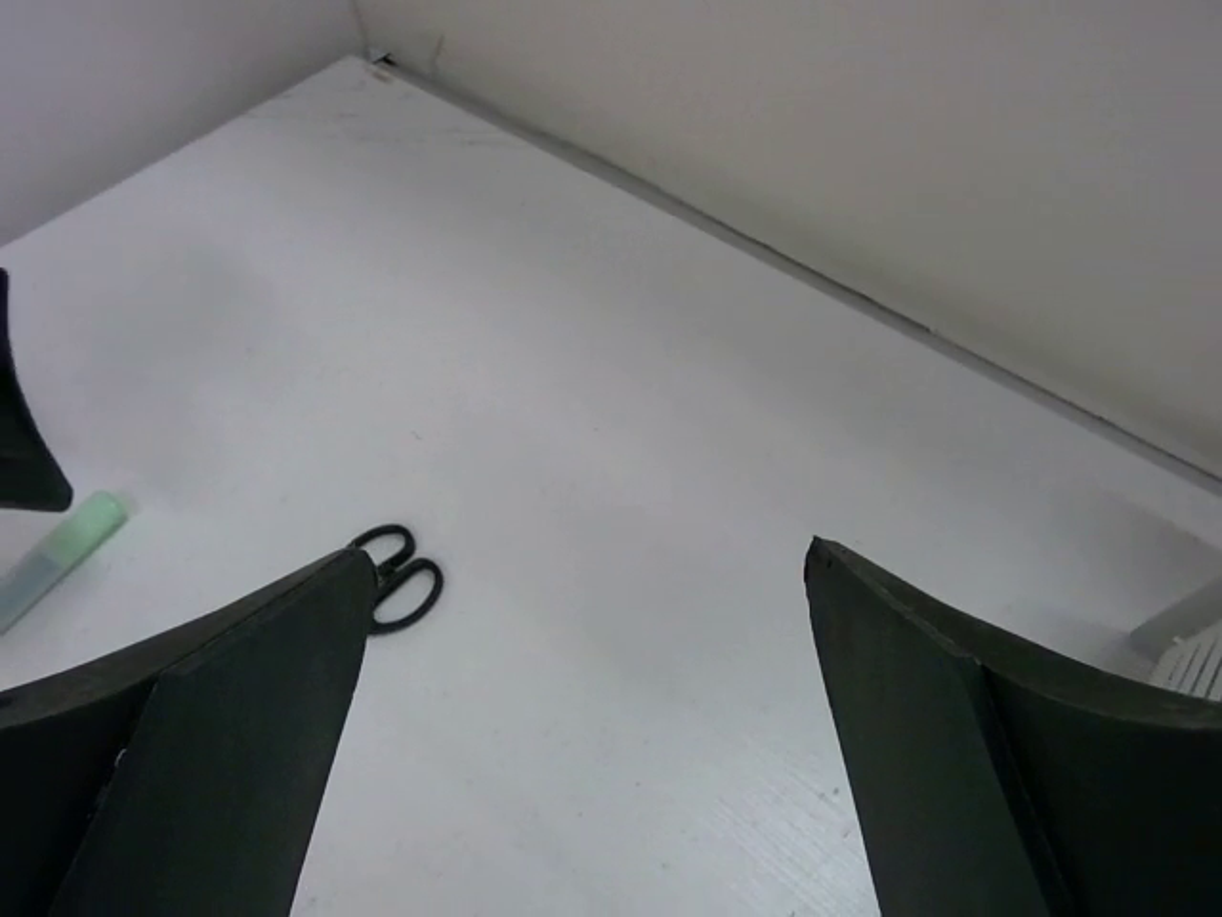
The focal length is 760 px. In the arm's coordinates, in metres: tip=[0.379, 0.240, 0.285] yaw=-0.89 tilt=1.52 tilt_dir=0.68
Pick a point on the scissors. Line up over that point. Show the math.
Scissors: at (401, 564)
Spot straight below the gripper: (611, 832)
Offset right in the image: about -0.120 m
Offset up in the image: about 0.140 m
Image right, in the arm's axes = (cos(yaw), sin(yaw)) = (cos(-0.89), sin(-0.89)) = (0.629, -0.777)
Image up, in the arm's axes = (-sin(yaw), cos(yaw)) = (0.777, 0.629)
Move = offset right * image right + offset up * image up = -0.120 * (0.629, -0.777) + 0.140 * (0.777, 0.629) = (0.033, 0.181) m
Target = tip + move = (0.379, 0.240) + (0.033, 0.181) = (0.412, 0.421) m
Distance to move = sqrt(0.033^2 + 0.181^2) = 0.184 m
Lined up already (within 0.02 m)? 0.184 >= 0.02, so no
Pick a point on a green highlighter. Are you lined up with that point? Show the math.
Green highlighter: at (100, 516)
Spot straight below the gripper: (611, 832)
Offset right in the image: about -0.304 m
Offset up in the image: about 0.169 m
Image right, in the arm's axes = (cos(yaw), sin(yaw)) = (cos(-0.89), sin(-0.89)) = (0.629, -0.777)
Image up, in the arm's axes = (-sin(yaw), cos(yaw)) = (0.777, 0.629)
Move = offset right * image right + offset up * image up = -0.304 * (0.629, -0.777) + 0.169 * (0.777, 0.629) = (-0.060, 0.343) m
Target = tip + move = (0.379, 0.240) + (-0.060, 0.343) = (0.319, 0.583) m
Distance to move = sqrt((-0.060)^2 + 0.343^2) = 0.348 m
Lined up (within 0.02 m)? 0.348 >= 0.02, so no
